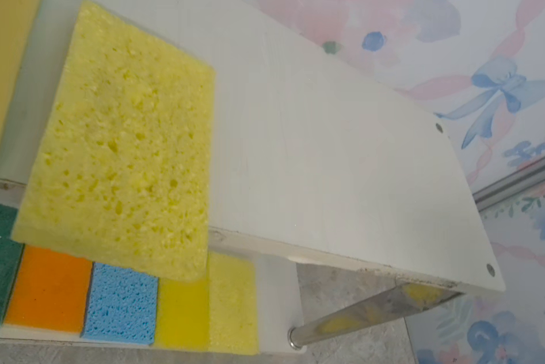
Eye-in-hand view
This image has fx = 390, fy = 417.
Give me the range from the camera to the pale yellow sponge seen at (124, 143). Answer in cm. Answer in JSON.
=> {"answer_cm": 17.6}
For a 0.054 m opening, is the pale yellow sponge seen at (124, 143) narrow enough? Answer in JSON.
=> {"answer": false}
